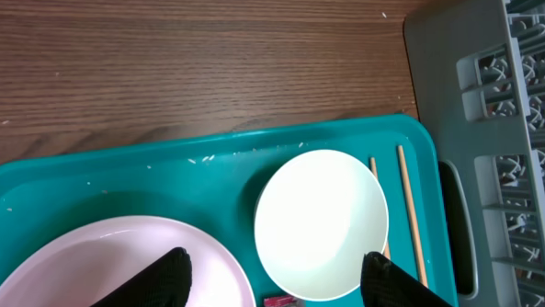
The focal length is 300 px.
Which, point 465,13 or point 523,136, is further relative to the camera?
point 465,13

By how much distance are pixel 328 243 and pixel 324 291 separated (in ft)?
0.161

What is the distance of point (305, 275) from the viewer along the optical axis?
10.05 inches

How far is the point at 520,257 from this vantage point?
27.1 cm

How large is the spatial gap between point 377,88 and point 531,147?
145 millimetres

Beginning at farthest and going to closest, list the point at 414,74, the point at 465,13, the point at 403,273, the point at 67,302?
the point at 414,74 > the point at 465,13 > the point at 67,302 > the point at 403,273

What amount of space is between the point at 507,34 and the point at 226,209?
27.8 centimetres

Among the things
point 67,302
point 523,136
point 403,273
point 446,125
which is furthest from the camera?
point 446,125

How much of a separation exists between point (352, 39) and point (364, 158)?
127mm

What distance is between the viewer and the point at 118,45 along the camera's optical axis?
0.801ft

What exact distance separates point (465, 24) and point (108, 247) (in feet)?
1.181

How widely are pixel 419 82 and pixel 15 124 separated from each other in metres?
0.372

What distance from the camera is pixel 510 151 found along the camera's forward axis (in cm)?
25.7

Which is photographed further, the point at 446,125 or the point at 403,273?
the point at 446,125

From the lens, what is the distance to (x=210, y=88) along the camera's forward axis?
26.5 centimetres

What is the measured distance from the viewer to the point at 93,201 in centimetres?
22.9

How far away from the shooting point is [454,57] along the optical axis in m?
0.288

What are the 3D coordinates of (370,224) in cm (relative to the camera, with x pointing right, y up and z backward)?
(8.7, -6.3, -26.1)

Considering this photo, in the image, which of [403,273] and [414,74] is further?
[414,74]

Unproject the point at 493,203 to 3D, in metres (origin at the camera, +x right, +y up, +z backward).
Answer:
(0.213, -0.048, -0.281)

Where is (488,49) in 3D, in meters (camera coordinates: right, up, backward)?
(0.190, 0.092, -0.258)

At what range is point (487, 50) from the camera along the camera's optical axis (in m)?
0.259

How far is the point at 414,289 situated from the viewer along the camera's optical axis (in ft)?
0.217
